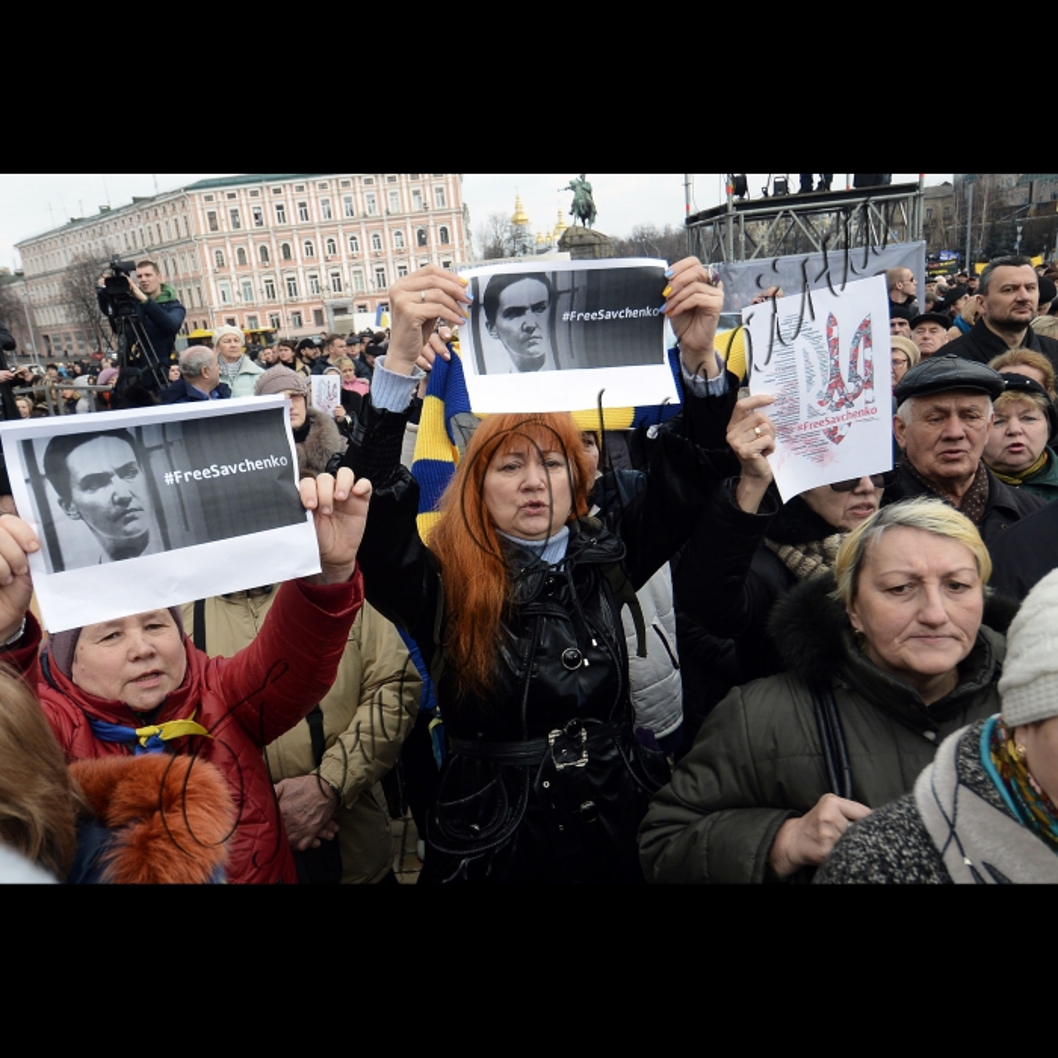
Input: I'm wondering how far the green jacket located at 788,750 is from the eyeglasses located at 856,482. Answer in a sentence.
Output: Measured in 3D, the distance from the eyeglasses located at 856,482 to the green jacket located at 788,750 is 0.72 m.
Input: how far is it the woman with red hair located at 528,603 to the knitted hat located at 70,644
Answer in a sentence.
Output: The distance from the woman with red hair located at 528,603 to the knitted hat located at 70,644 is 0.69 m.
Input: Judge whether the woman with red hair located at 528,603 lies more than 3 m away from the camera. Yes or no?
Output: No
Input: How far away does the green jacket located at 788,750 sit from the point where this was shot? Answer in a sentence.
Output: The green jacket located at 788,750 sits 1.63 m from the camera.
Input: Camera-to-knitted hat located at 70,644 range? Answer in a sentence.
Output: The distance between the camera and the knitted hat located at 70,644 comes out to 1.62 m.
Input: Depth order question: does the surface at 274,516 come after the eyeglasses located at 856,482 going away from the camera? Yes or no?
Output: No
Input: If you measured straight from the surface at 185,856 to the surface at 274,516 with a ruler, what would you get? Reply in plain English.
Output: Straight-line distance, the surface at 185,856 to the surface at 274,516: 0.46 m.
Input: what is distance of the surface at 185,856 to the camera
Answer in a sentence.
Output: The camera is separated from the surface at 185,856 by 1.47 m.
